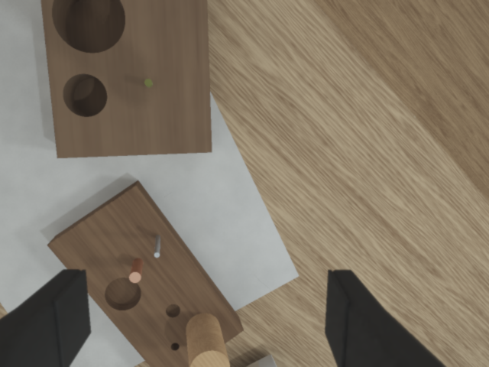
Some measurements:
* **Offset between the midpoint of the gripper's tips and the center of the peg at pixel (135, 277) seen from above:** 7.9cm
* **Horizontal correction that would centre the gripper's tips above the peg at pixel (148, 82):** 8.8cm
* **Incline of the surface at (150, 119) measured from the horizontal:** 0°
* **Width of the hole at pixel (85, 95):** 3.2cm
